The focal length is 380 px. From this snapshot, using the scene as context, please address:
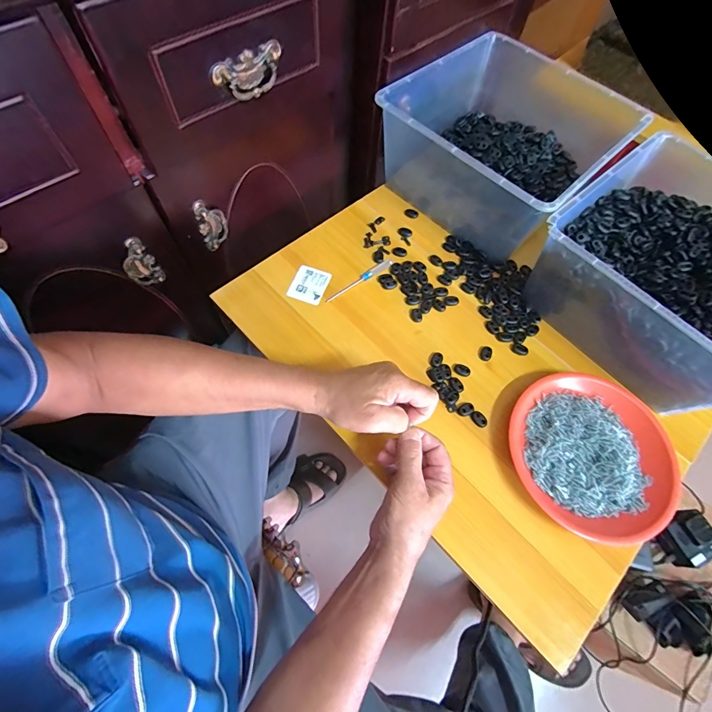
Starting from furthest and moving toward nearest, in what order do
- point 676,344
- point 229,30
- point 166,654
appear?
point 676,344 > point 229,30 > point 166,654

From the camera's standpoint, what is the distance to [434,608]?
2.677 ft

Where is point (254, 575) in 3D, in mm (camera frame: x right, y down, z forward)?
(-131, 285, 486)

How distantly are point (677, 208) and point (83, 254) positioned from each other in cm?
79.8

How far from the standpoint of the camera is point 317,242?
589 millimetres

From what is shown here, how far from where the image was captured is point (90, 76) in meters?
0.354

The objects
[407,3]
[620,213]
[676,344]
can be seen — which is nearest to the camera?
[676,344]

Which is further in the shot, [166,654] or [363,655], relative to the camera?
[363,655]

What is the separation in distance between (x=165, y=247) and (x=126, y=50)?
0.249m

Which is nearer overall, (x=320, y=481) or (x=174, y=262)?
(x=174, y=262)

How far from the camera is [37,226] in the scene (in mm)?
388

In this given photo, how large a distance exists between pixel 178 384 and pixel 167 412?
0.043 metres

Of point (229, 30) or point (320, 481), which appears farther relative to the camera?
point (320, 481)

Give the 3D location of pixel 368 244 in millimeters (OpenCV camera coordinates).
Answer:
(20, -177, 594)

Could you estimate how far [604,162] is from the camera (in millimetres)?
498

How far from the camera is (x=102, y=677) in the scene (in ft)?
0.691

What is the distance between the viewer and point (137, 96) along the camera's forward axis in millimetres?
369

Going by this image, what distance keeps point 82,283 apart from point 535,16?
1723mm

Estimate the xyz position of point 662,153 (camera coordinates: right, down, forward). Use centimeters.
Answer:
(45.2, -29.8, 55.3)

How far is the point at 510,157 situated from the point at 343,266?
34.5cm

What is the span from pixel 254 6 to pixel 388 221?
1.020 ft

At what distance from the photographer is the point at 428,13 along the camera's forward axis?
506 millimetres

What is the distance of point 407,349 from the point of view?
0.517 metres
